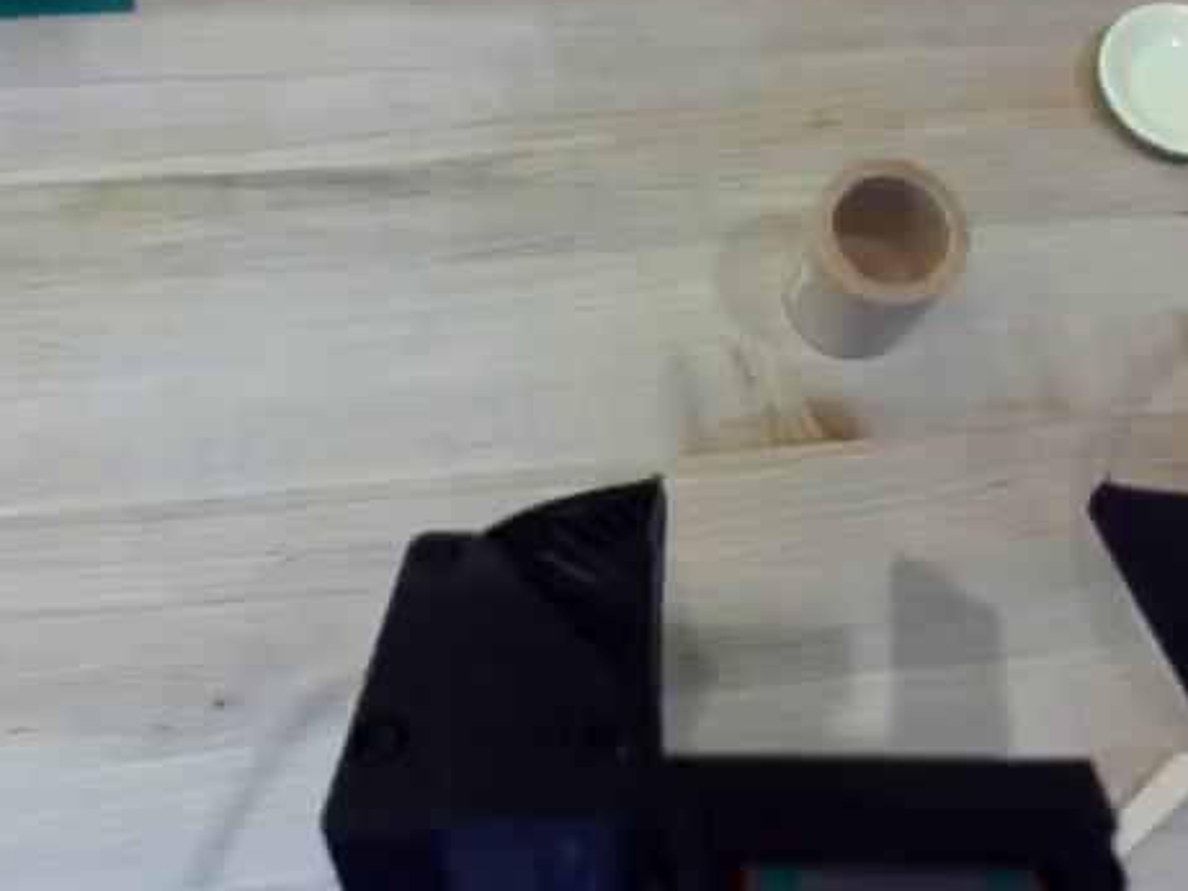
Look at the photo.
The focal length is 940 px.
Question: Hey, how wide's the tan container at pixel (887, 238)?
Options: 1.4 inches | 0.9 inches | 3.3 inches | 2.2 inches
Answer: 2.2 inches

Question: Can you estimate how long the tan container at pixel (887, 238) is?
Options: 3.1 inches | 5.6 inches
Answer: 3.1 inches

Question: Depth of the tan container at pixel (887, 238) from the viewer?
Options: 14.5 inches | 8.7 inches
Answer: 14.5 inches

